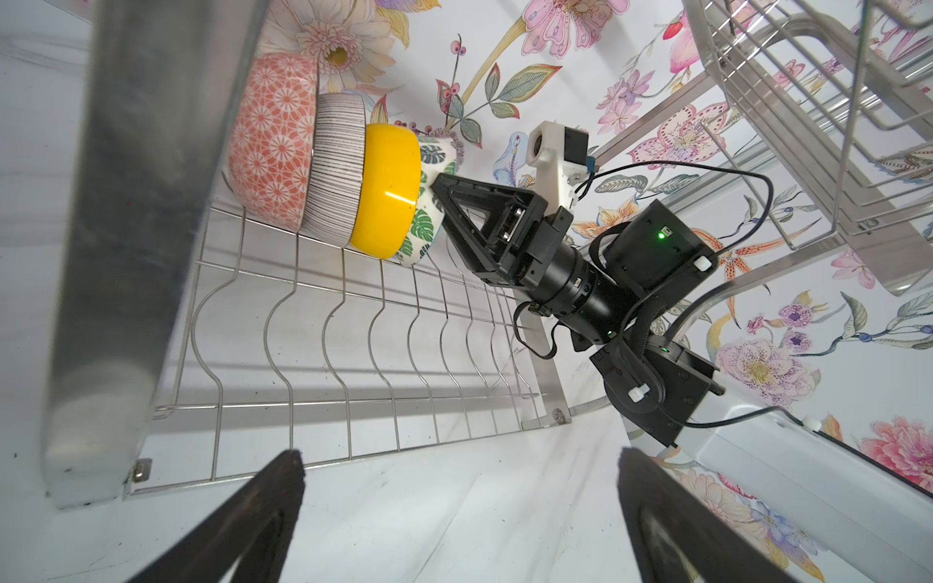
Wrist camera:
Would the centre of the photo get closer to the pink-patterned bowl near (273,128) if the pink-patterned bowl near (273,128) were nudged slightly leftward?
no
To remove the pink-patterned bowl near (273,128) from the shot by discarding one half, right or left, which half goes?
left
